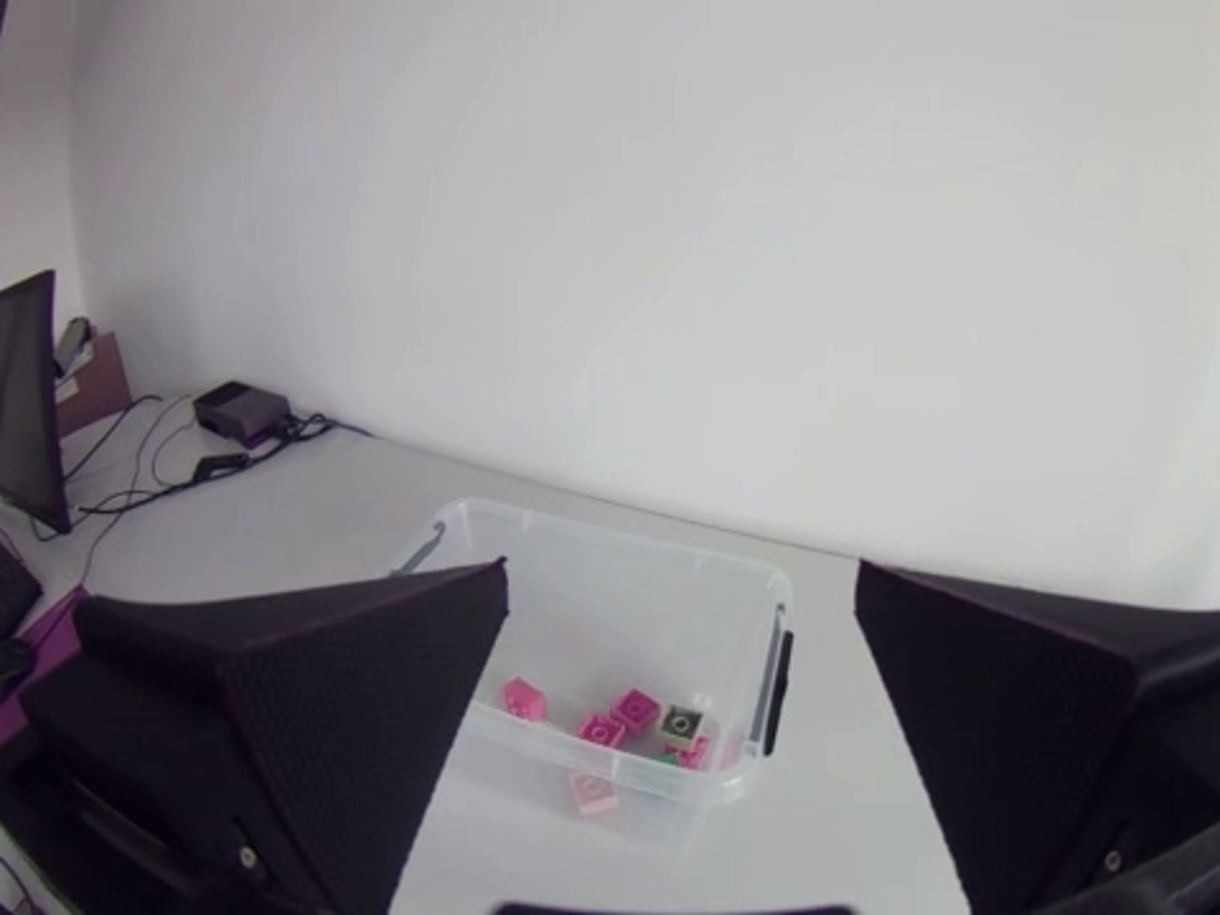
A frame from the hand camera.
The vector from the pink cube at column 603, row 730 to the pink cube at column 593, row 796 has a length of 5.9cm.
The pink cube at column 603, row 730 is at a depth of 42.9cm.
